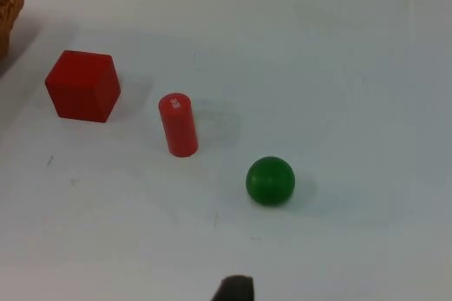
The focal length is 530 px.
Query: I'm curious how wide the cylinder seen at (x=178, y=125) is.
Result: 30 millimeters
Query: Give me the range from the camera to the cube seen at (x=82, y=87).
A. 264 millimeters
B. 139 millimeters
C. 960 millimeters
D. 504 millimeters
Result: D. 504 millimeters
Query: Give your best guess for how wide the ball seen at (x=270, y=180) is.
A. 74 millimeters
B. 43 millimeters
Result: B. 43 millimeters
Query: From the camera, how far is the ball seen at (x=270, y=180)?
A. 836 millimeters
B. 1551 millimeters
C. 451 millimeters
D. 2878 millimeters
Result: C. 451 millimeters
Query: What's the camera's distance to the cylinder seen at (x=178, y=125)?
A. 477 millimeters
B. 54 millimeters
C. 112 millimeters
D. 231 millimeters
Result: A. 477 millimeters
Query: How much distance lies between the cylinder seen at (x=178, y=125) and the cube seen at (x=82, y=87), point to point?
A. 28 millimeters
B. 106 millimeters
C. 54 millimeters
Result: B. 106 millimeters
